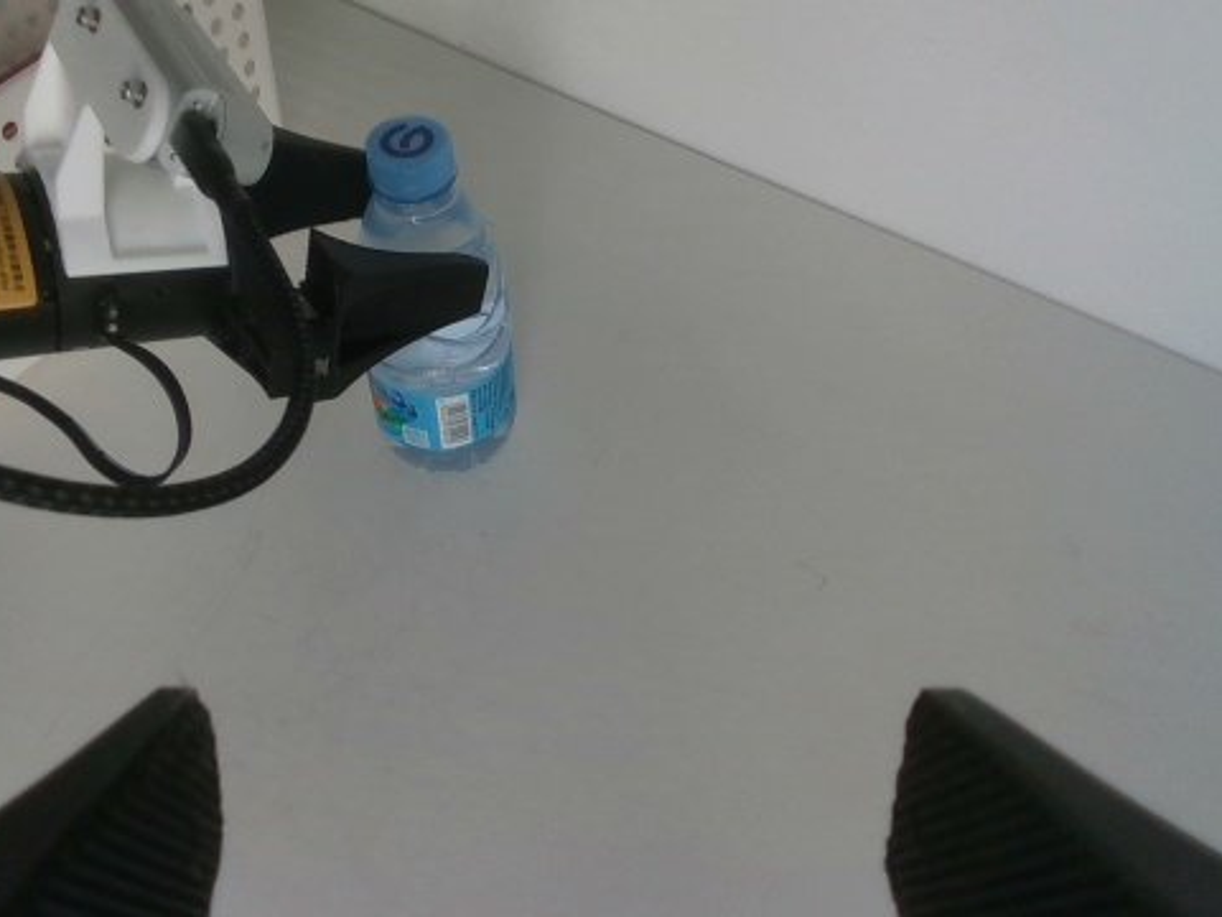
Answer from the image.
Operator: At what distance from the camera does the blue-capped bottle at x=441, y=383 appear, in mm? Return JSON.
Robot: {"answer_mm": 474}
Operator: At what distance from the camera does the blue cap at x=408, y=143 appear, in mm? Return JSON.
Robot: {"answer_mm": 412}
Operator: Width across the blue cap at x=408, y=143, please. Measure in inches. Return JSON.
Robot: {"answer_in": 1.1}
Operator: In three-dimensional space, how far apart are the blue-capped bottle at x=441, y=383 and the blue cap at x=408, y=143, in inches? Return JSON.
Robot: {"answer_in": 4.0}
